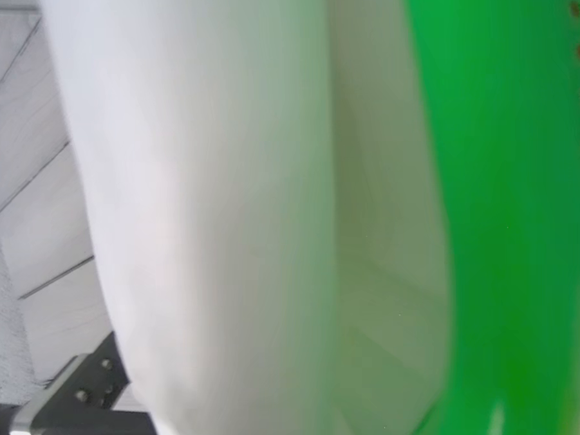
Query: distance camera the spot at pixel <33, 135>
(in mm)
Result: Looks like 692 mm.
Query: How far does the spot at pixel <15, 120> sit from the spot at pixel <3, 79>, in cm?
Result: The distance is about 5.9 cm.
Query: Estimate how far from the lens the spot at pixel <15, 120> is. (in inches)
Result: It's roughly 26.9 in from the lens.
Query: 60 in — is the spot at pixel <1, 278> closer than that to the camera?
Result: yes
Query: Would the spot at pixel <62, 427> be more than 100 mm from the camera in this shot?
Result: yes
